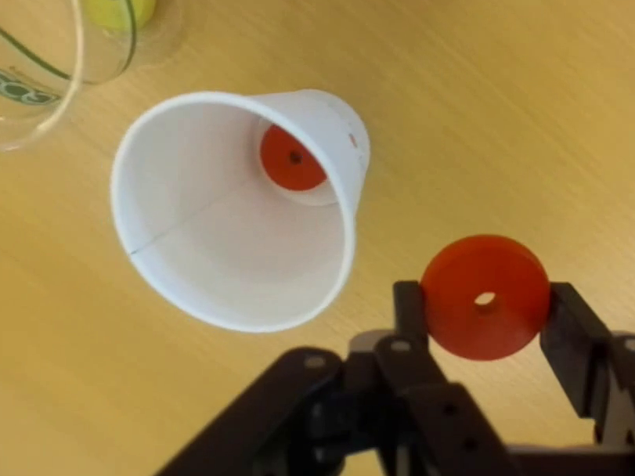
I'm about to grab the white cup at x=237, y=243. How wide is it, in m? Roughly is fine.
Best guess: 0.09 m.
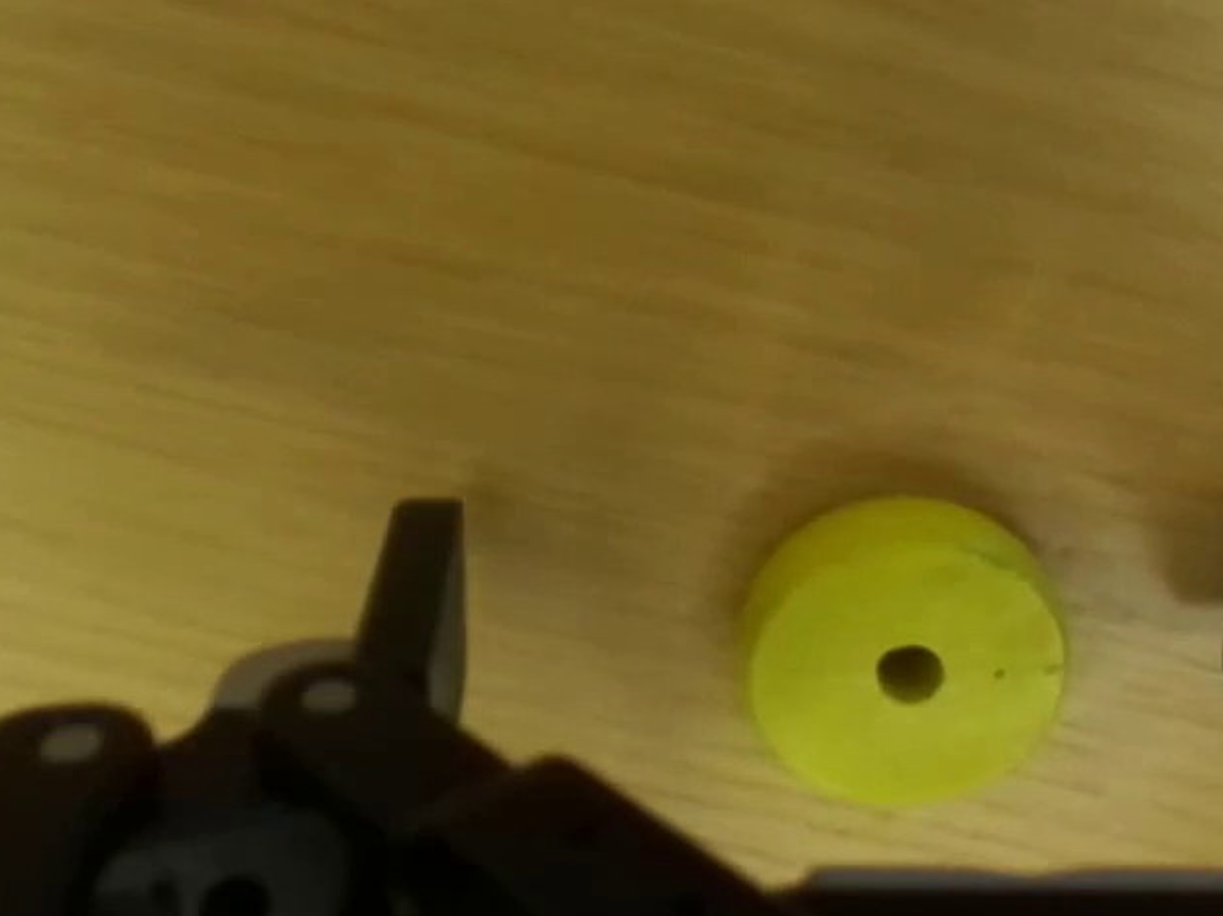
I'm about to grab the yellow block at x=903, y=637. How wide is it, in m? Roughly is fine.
Best guess: 0.04 m.
